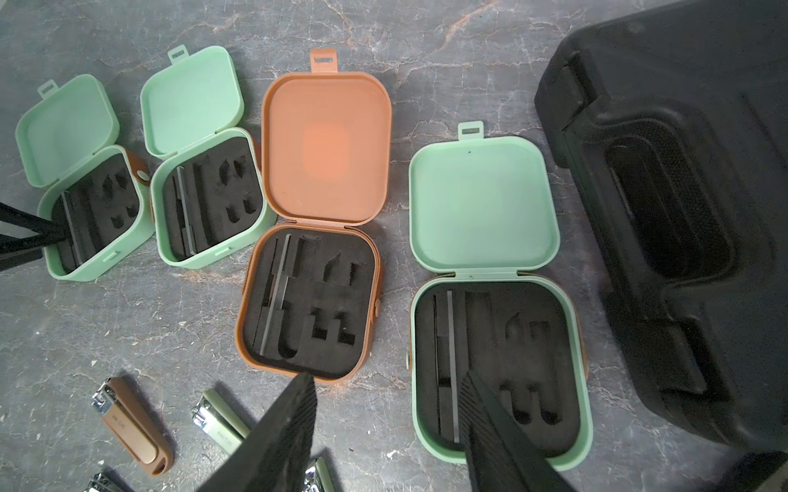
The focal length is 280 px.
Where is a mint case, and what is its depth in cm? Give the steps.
Position in the image: (491, 310)
Endpoints: (410, 308), (562, 290)
Apparent span = sqrt((562 - 410)^2 + (308 - 290)^2) = 153 px
Actual span: about 10.2 cm
Distance from the camera = focal length * actual span / apparent span = 280 * 10.2 / 153 = 18.7 cm
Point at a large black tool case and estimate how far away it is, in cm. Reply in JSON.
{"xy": [663, 91], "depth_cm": 16.3}
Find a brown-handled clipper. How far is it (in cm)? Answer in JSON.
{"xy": [116, 402], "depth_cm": 22.1}
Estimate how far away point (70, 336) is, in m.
0.260
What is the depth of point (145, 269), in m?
0.267
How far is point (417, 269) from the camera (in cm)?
22.4
